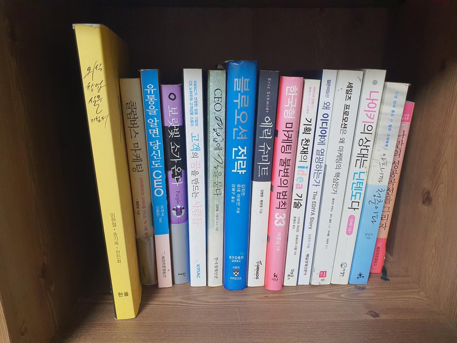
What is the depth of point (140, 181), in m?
0.405
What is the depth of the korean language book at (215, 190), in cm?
41.4
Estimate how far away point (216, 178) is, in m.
0.405
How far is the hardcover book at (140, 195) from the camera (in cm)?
41.4
